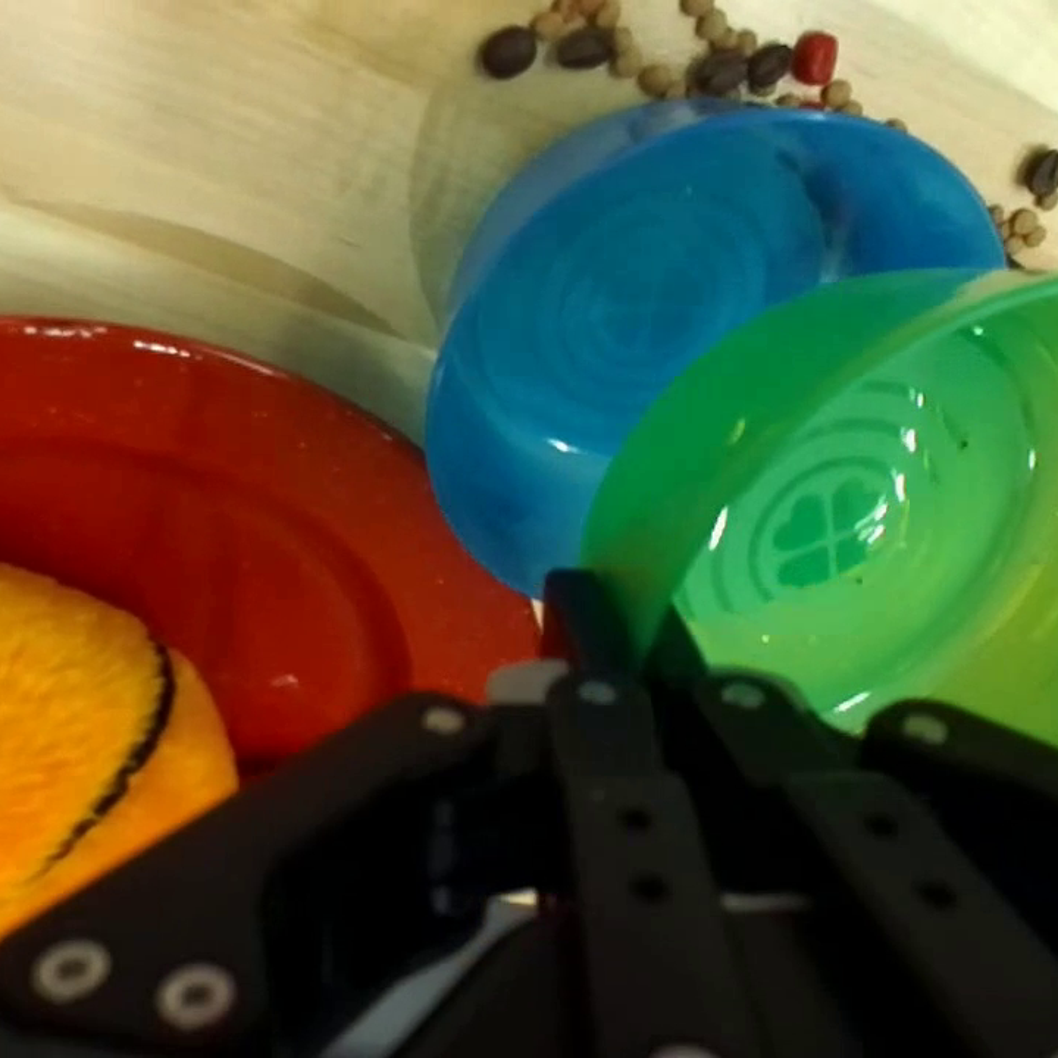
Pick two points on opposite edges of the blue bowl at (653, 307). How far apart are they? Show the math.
Physical size ~ 10.0 cm
Edge pixels: (426, 454), (887, 126)
Apparent size = sqrt((887 - 426)**2 + (454 - 126)**2) = 566 px
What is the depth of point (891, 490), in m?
0.20
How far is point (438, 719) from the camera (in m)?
0.12
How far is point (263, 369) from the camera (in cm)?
22.0
